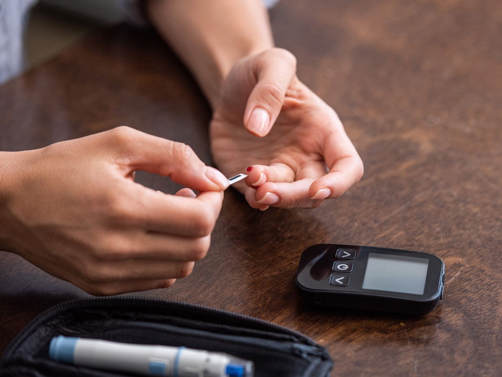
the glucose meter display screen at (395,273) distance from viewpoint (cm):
51.7
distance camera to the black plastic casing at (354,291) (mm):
504
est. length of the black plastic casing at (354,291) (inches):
3.4
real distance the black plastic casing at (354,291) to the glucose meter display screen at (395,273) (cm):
2.9
